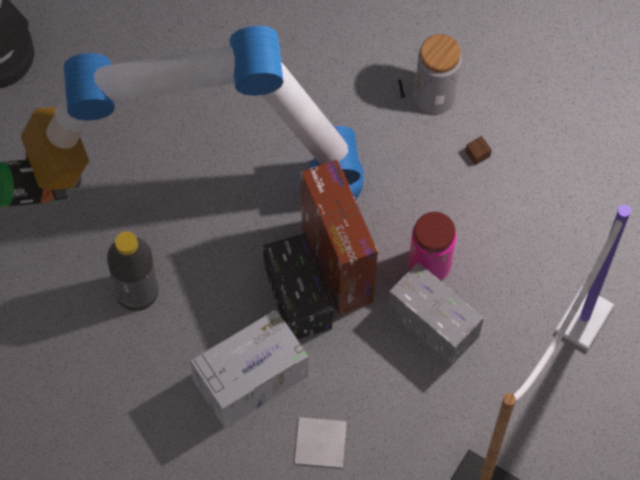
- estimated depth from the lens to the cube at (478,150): 294 cm
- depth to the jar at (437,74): 288 cm
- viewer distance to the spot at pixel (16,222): 292 cm
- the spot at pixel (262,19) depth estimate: 306 cm
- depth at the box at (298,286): 281 cm
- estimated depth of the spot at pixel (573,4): 307 cm
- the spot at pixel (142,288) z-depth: 280 cm
